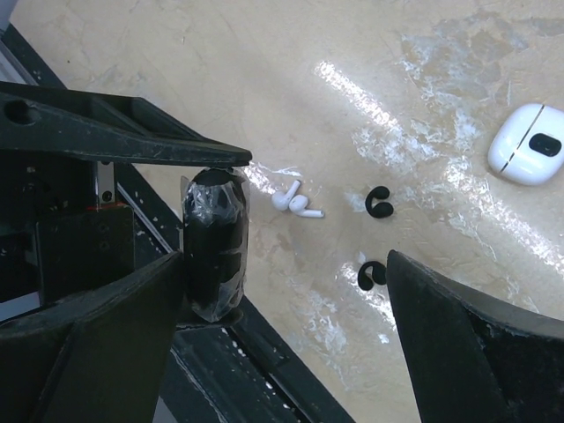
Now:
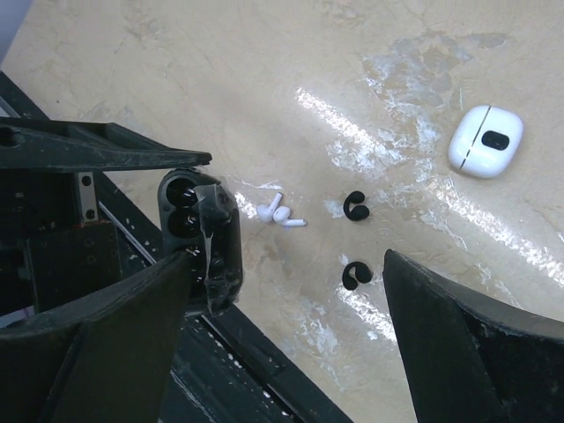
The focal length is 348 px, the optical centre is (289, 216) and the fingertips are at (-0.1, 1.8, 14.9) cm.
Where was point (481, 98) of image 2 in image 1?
[533, 94]
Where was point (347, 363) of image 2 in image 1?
[355, 364]
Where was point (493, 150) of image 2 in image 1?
[541, 155]
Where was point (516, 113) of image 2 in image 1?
out of view
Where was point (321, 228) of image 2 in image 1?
[339, 222]
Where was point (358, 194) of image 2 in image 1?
[382, 189]
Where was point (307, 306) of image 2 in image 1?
[317, 301]
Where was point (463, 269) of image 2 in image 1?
[490, 280]
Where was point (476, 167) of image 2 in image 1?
[518, 173]
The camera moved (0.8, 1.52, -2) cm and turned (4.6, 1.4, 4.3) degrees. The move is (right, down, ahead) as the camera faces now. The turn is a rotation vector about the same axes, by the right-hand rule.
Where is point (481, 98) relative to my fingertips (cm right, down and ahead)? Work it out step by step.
In image 1: (533, 94)
Lens distortion: small
Without the rotation = (533, 94) rotated by (-4.6, -1.4, -4.3) degrees = (506, 110)
Disparity in x = 506 - 481 = 25 px
Pixels from centre = 506 - 289 = 217 px
Depth = (focal length * move right - pixels from centre * move ahead) / disparity = (348 * 0.8 - 217 * (-2)) / 25 = (278.4 - (-434)) / 25 = 712.4 / 25 = 28.5 cm
Right of the camera ≈ 16.0 cm
Down from the camera ≈ -9.9 cm
Offset = (right, down, depth) - fingertips = (16.0, -9.9, 28.5) - (-0.1, 1.8, 14.9) = (16.1, -11.7, 13.6) cm
Would closing now pinch that exact spot? no
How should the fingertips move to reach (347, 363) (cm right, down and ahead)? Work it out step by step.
In image 1: (355, 364)
Lens distortion: small
Without the rotation = (355, 364) rotated by (-4.6, -1.4, -4.3) degrees = (361, 392)
Disparity in y = 392 - 363 = 29 px
Pixels from centre = 392 - 216 = 176 px
Depth = (focal length * move down - pixels from centre * move ahead) / disparity = (348 * 1.52 - 176 * (-2)) / 29 = (528.96 - (-352)) / 29 = 880.96 / 29 = 30.4 cm
Right of the camera = (x - centre x) * depth / focal length = (347 - 289) * 30.4 / 348 = 5.1 cm
Down from the camera = (y - centre y) * depth / focal length = (363 - 216) * 30.4 / 348 = 12.8 cm
Offset = (right, down, depth) - fingertips = (5.1, 12.8, 30.4) - (-0.1, 1.8, 14.9) = (5.2, 11.0, 15.5) cm
Would closing now pinch that exact spot? no
